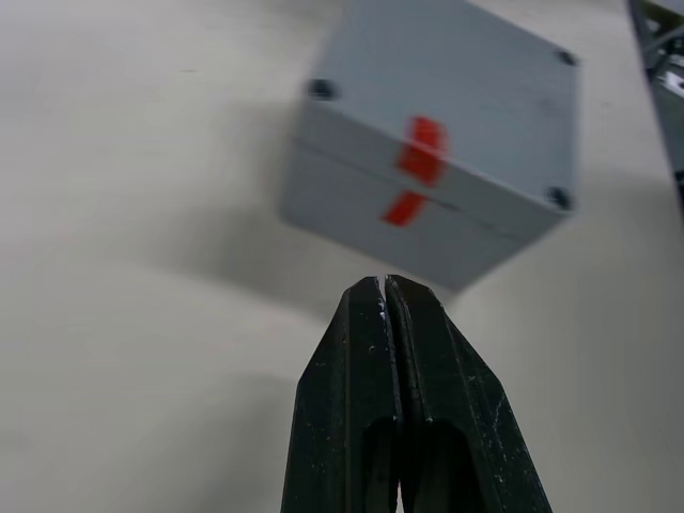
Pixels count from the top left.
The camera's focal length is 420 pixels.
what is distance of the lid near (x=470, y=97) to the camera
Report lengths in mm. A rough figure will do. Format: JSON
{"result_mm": 118}
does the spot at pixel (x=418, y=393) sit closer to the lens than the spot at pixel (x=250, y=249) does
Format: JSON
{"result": true}
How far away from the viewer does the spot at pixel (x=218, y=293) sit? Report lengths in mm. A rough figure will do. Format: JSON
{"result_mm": 130}
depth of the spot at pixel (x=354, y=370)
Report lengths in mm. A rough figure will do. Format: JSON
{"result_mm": 63}
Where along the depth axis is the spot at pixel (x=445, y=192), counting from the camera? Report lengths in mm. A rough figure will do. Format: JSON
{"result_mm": 115}
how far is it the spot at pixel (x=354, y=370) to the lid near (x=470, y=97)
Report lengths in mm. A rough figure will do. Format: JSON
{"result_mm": 89}
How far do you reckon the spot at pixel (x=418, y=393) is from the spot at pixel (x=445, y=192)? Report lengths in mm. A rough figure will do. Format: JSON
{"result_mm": 68}
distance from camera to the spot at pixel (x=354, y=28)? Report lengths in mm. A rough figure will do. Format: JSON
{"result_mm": 118}
